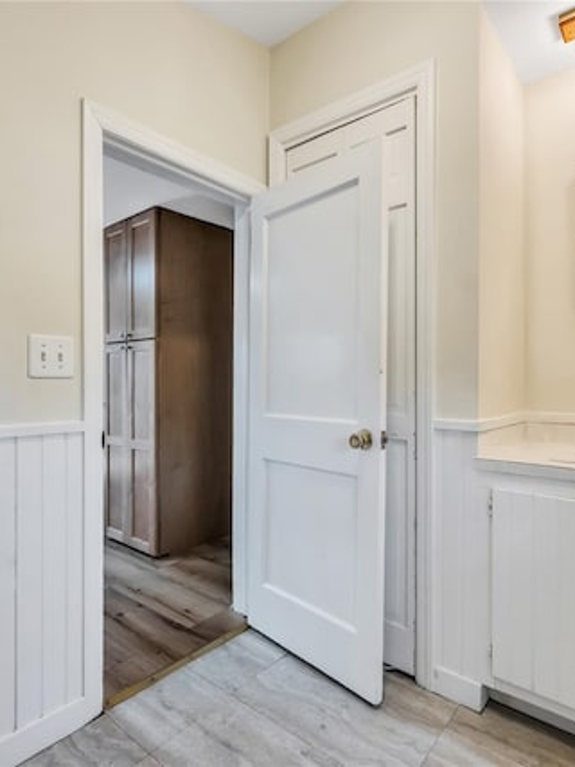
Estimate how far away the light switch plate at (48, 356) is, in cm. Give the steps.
Edges: (27, 356), (75, 356)
Physical size ~ 13.9 cm
Apparent size = 75 - 27 = 48 px
Focal length ~ 450 px
Distance = focal length * physical size / apparent size = 450 * 13.9 / 48 = 130.3 cm
